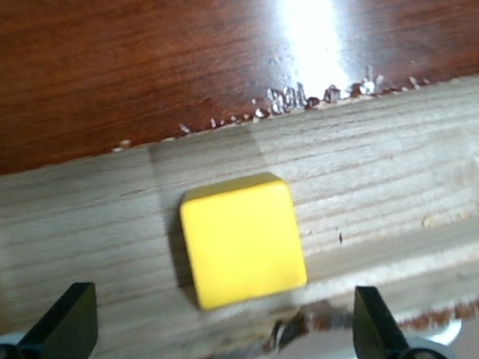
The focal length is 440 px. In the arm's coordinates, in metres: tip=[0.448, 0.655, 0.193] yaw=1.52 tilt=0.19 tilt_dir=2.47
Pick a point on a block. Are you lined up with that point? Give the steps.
Block: pixel (240, 241)
Going straight down, the gripper lands at: (225, 275)
Error right in the picture ≈ 0.006 m
Error up in the picture ≈ 0.014 m
Picture right, in the arm's axes = (cos(yaw), sin(yaw)) = (cos(1.52), sin(1.52)) = (0.051, 0.999)
Picture up, in the arm's axes = (-sin(yaw), cos(yaw)) = (-0.999, 0.051)
Move = error right * picture right + error up * picture up = 0.006 * (0.051, 0.999) + 0.014 * (-0.999, 0.051) = (-0.014, 0.007) m
Target = tip + move = (0.448, 0.655) + (-0.014, 0.007) = (0.434, 0.662) m
Distance to move = sqrt((-0.014)^2 + 0.007^2) = 0.016 m
Lined up (within 0.02 m)? 0.016 < 0.02, so yes
